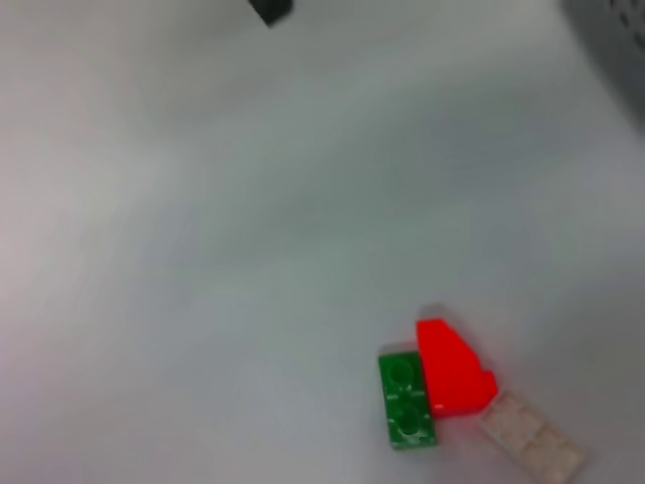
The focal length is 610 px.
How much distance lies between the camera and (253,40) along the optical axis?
30.2cm

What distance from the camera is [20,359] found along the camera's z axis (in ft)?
0.851

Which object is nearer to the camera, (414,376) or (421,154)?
(414,376)

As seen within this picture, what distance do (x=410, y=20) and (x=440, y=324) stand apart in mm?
152

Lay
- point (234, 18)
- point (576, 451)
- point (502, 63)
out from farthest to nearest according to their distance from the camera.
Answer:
point (234, 18) > point (502, 63) > point (576, 451)

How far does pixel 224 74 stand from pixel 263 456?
17.8cm

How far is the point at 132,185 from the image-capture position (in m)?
0.282

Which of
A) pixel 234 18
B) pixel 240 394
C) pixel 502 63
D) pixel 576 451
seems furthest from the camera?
pixel 234 18

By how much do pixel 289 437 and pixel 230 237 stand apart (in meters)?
0.087

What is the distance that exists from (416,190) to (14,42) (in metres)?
0.235

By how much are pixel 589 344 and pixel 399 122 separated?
119mm

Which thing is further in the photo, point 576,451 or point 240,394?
point 240,394

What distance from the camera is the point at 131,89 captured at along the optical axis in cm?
30.4

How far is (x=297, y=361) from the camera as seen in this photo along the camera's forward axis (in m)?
0.237

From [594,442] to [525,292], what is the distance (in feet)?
0.183

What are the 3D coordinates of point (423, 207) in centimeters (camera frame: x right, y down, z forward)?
(3.9, -1.6, 25.2)

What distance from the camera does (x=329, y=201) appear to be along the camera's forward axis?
26.1cm

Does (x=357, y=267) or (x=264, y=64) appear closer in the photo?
(x=357, y=267)

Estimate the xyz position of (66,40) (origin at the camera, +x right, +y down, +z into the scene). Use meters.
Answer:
(-0.138, -0.108, 0.324)

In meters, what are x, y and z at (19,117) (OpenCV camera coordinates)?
(-0.155, -0.065, 0.310)

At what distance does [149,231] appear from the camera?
272 mm

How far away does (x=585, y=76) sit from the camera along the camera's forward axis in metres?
0.260

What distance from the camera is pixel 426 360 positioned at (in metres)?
0.213
